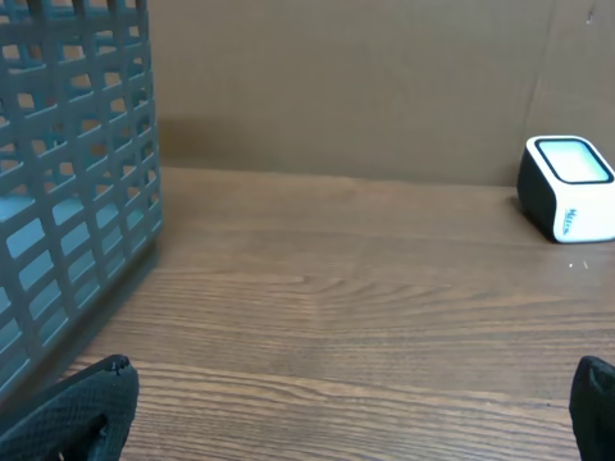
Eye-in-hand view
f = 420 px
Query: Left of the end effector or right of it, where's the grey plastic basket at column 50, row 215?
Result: Left
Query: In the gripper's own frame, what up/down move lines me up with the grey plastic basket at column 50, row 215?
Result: 29 millimeters down
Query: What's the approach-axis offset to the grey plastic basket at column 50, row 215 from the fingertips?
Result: 157 millimeters
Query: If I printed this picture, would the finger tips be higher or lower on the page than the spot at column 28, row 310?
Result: Lower
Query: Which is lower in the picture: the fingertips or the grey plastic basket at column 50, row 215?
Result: The fingertips
